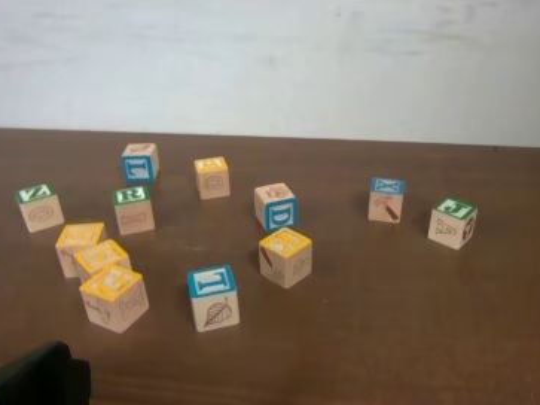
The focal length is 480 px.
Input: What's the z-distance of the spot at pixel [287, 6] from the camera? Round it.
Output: ~55 centimeters
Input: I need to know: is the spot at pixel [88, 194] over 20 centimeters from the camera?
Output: yes
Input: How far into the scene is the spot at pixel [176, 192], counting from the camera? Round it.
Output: ~51 centimeters
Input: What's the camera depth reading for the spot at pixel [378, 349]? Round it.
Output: ~32 centimeters
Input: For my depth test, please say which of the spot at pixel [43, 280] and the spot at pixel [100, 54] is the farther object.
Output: the spot at pixel [100, 54]
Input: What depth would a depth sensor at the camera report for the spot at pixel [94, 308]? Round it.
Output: ~34 centimeters
